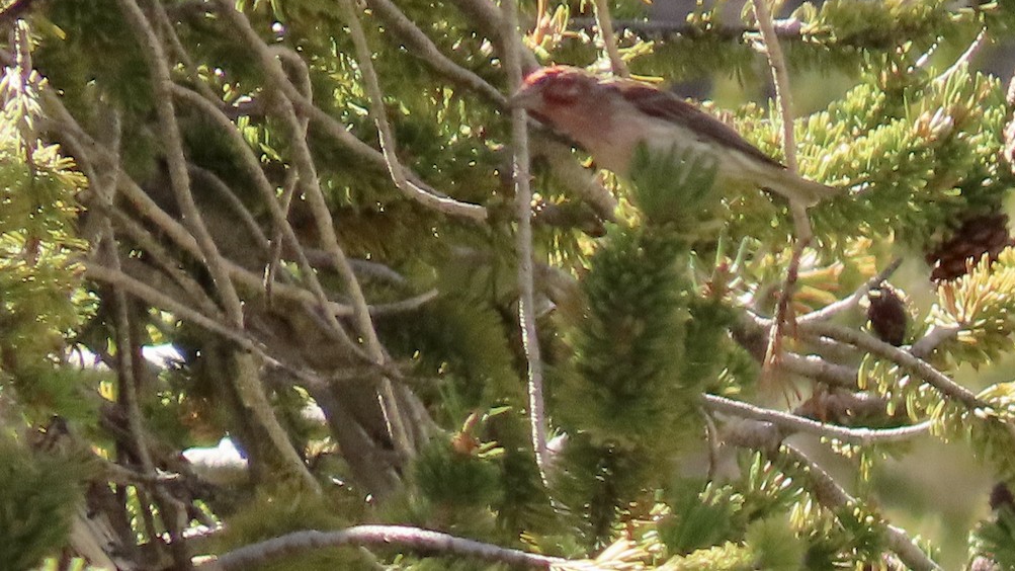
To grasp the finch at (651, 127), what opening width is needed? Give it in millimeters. 41 millimeters.
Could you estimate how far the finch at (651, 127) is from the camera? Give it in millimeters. 932 millimeters.
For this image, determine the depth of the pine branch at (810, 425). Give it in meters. 0.79 meters.
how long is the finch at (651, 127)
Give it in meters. 0.15 meters.
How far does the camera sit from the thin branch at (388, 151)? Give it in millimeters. 745 millimeters.
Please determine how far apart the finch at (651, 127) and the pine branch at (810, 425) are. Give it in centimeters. 20 centimeters.
